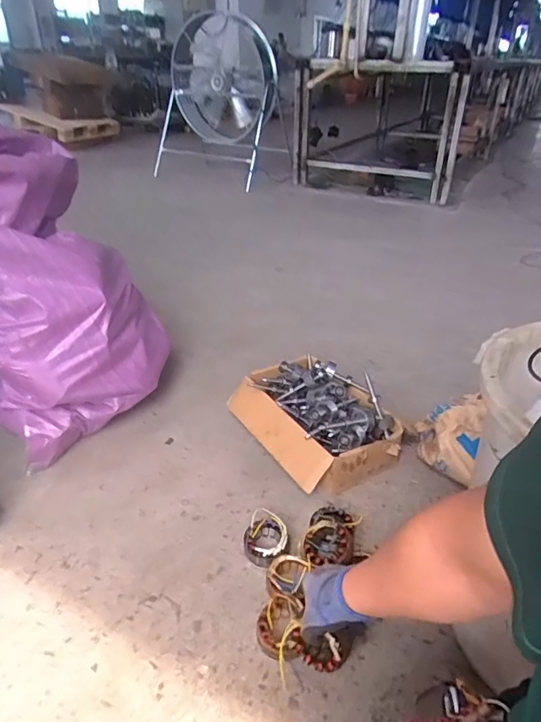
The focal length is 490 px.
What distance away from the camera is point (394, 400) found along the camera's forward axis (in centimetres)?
142.2

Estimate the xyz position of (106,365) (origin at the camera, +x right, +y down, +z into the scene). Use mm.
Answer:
(-378, 10, 1121)

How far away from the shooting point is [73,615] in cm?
82.7

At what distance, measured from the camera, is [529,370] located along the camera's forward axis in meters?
0.699

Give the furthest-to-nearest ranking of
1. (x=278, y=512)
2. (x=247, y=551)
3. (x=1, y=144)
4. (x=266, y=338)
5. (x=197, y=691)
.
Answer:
(x=266, y=338)
(x=1, y=144)
(x=278, y=512)
(x=247, y=551)
(x=197, y=691)

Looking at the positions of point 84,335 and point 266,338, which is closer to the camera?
point 84,335

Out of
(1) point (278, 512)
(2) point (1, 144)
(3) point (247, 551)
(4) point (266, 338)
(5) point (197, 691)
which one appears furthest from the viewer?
(4) point (266, 338)

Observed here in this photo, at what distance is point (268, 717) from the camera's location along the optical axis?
70.0cm

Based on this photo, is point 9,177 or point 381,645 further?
point 9,177

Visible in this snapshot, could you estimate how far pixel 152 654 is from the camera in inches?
30.53

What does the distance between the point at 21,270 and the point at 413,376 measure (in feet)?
3.490

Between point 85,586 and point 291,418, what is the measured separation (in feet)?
1.736

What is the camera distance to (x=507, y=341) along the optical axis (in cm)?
67.0

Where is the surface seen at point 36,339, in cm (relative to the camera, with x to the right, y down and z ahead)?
(-48.7, -4.4, 101.6)

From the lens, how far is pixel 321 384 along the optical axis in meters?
1.166

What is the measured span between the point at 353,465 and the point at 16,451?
0.855 metres

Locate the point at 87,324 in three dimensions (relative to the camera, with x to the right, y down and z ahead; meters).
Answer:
(-0.401, -0.080, 1.067)

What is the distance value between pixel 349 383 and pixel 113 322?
58.5cm

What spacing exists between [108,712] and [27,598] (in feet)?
0.852

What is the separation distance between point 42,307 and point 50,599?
56.1 cm

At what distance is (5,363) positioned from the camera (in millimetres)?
1018

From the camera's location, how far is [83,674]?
29.37 inches
